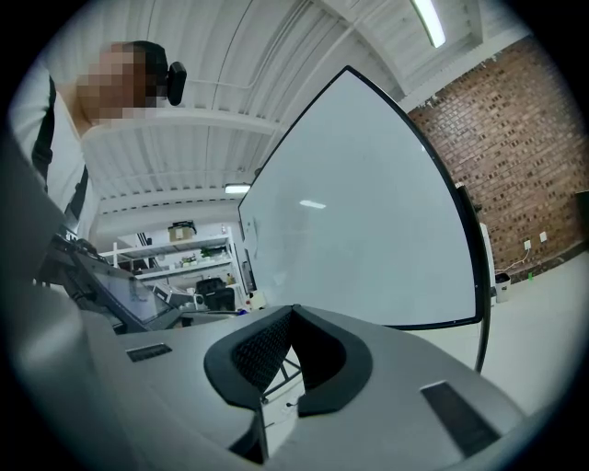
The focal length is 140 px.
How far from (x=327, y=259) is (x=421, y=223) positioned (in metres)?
0.381

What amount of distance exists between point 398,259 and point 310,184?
1.553 ft

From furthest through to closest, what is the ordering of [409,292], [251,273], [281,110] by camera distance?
1. [281,110]
2. [251,273]
3. [409,292]

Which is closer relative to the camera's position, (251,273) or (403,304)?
(403,304)

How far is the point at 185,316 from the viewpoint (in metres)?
0.167

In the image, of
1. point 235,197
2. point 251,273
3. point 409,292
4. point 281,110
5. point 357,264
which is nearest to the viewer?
point 409,292

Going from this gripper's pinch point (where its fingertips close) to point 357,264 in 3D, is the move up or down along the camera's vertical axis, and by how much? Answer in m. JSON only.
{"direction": "down", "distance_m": 0.054}

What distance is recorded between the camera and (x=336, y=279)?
0.558 m

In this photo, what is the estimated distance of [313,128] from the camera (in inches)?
22.32

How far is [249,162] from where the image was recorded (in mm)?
2620

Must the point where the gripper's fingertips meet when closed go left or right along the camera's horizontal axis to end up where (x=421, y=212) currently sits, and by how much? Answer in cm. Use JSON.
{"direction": "right", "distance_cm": 36.7}

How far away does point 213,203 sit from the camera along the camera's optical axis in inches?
134.55

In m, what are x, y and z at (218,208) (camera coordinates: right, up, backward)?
(-2.029, 0.736, -3.476)

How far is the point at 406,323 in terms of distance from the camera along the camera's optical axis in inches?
13.32

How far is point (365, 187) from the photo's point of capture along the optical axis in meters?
0.430

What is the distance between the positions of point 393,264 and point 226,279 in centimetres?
294.7

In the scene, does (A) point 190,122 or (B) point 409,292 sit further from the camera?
(A) point 190,122

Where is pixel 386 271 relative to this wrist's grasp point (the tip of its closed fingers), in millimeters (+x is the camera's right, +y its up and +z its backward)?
(312, -67, -295)

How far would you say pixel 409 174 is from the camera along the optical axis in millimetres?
319

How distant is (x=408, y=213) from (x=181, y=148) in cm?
291.9

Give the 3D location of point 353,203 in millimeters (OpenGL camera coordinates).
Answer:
(218, 115, -473)

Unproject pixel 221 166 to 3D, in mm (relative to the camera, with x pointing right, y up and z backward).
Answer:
(-1441, 1391, -2436)

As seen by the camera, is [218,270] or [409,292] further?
[218,270]

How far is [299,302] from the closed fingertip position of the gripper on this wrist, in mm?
733

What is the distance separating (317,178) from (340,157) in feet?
0.453

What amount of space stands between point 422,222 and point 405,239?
0.238 ft

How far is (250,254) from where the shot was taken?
124.8 centimetres
